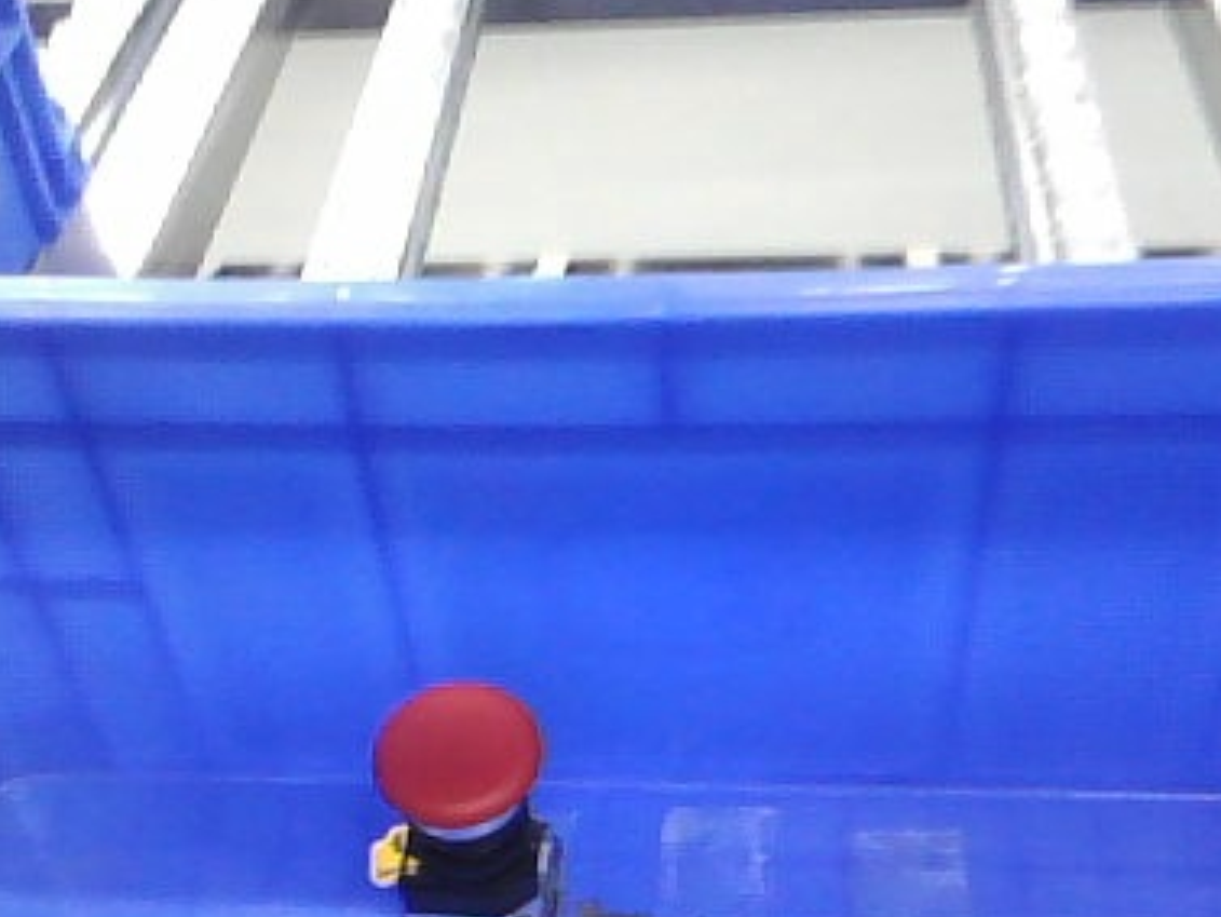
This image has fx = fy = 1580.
[request] Between saying the blue bin at (1080, 656) is on the photo's right and saying it is on the photo's left, which is the mistake, the first or the second? Return JSON.
[reply] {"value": "the second"}
[request] Which half of the frame is the worse place to drop a tool that must not touch the part of the blue bin at (1080, 656), right or left? Return JSON.
[reply] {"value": "right"}
